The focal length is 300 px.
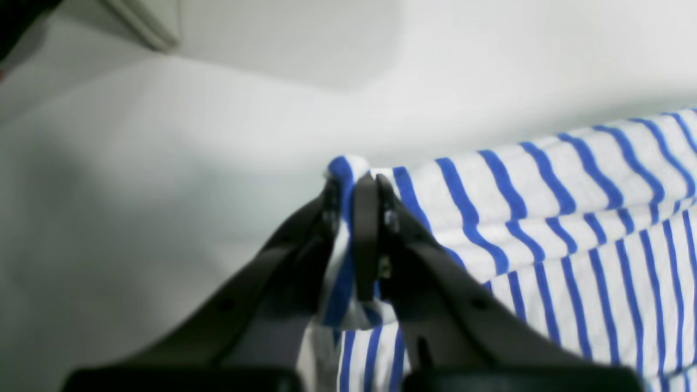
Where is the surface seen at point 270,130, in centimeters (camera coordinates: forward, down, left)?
(23.5, -5.4, 6.7)

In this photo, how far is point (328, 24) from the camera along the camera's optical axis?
0.241m

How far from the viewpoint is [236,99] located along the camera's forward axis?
24.3 centimetres

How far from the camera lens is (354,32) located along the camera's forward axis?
0.237m

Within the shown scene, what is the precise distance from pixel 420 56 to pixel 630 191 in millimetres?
172

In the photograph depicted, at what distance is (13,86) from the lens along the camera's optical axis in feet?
0.868

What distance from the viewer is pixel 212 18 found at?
256 millimetres

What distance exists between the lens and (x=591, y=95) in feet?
0.691

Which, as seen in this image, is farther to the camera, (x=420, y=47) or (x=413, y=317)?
(x=420, y=47)

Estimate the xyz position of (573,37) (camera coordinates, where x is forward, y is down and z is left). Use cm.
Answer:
(21.9, -12.1, -16.4)

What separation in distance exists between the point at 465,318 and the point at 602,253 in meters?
0.202

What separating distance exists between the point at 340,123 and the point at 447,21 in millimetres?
115

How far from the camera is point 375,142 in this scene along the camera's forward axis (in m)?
0.223

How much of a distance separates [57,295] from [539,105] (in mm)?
401

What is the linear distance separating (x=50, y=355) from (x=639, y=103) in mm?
483

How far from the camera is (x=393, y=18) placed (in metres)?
0.235

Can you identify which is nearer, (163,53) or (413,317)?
(413,317)

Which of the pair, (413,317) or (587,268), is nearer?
(413,317)

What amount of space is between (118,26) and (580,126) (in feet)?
1.293

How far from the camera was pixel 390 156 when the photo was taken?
220 mm

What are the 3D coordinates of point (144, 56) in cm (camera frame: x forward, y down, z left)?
(25.9, -12.6, 18.6)
